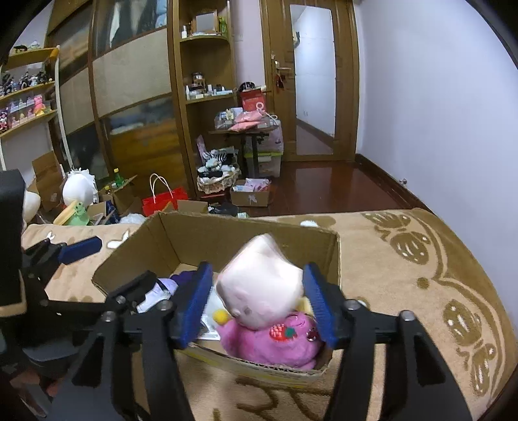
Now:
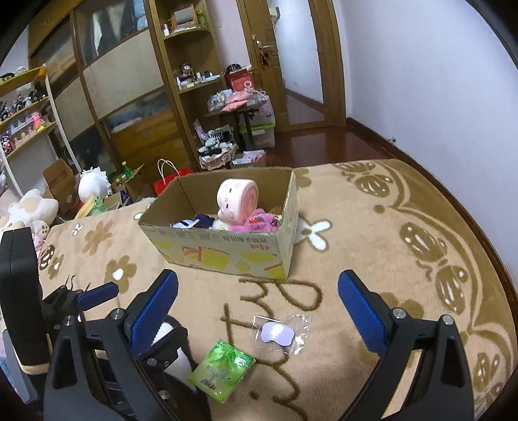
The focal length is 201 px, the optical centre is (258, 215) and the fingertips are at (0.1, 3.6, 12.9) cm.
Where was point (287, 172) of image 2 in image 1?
[330, 237]
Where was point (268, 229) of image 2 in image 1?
[302, 347]
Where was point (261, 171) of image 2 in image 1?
[288, 228]
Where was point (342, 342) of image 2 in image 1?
out of view
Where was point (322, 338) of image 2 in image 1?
out of view
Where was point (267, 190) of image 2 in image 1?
[294, 255]
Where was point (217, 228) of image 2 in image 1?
[212, 313]
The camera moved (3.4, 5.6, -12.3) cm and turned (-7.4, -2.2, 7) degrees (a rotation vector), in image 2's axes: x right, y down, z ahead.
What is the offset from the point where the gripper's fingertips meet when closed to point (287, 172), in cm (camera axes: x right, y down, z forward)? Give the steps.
Same point in image 1: (330, 237)
Lens distortion: small
Without the rotation = (330, 237) rotated by (7.4, 2.2, -7) degrees = (339, 202)
Parallax in x = 339 − 287 = 52 px
Pixels from centre = 339 − 258 = 81 px
Depth = (focal length × move right − pixels from centre × move ahead) ÷ parallax = (201 × 3.4 − 81 × (-12.3)) ÷ 52 = (683.4 − (-996.3)) ÷ 52 = 1679.7 ÷ 52 = 32.3 cm
Right of the camera ≈ 4.9 cm
Down from the camera ≈ -7.0 cm
Offset = (right, down, depth) − fingertips = (4.9, -7.0, 32.3) − (0.1, 3.6, 12.9) = (4.8, -10.6, 19.4) cm
Would the fingertips close on that exact spot? no
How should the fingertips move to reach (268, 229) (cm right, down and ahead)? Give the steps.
Same point in image 1: (302, 347)
Lens distortion: too large to triangulate
Depth ≈ 25.4 cm
Right of the camera = (x − centre x) × depth ÷ focal length = (268 − 258) × 25.4 ÷ 201 = 1.3 cm
Down from the camera = (y − centre y) × depth ÷ focal length = (229 − 215) × 25.4 ÷ 201 = 1.8 cm
Offset = (right, down, depth) − fingertips = (1.3, 1.8, 25.4) − (0.1, 3.6, 12.9) = (1.2, -1.8, 12.5) cm
Would the fingertips close on that exact spot? no
